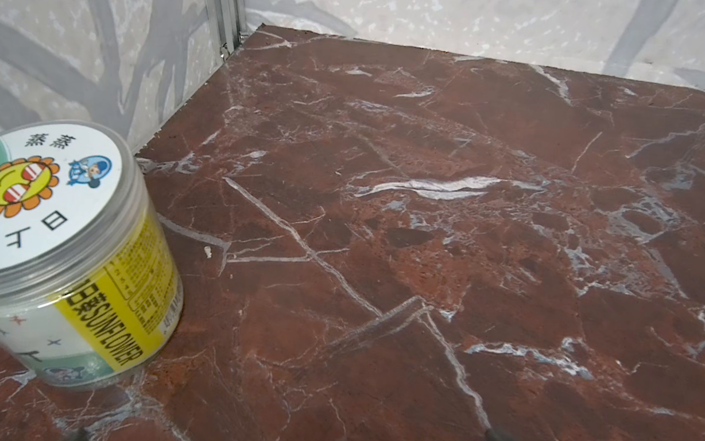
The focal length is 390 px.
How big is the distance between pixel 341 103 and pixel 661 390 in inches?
10.24

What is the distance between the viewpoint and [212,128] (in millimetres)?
300

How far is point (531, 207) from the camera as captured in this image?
272 millimetres

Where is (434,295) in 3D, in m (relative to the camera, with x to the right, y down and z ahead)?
(0.042, 0.038, 0.220)

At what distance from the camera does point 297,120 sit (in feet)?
1.03

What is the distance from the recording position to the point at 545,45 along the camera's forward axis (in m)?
0.41

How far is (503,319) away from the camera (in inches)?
8.47

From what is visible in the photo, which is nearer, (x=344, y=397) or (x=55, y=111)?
(x=344, y=397)

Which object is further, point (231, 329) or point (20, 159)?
point (231, 329)

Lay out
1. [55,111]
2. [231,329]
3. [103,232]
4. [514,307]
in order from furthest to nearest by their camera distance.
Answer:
[55,111]
[514,307]
[231,329]
[103,232]

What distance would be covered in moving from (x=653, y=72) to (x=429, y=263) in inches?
12.31

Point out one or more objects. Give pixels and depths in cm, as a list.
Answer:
- sunflower-labelled can (35, 258): 10.8 cm

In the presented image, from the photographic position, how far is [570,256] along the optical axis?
0.812 feet

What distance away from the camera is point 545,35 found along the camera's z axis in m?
0.40

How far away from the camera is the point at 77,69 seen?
27.2 cm

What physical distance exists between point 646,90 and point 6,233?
0.46m

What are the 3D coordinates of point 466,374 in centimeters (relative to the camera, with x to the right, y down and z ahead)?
(5.2, 6.8, 19.3)

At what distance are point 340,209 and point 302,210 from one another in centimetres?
2.4
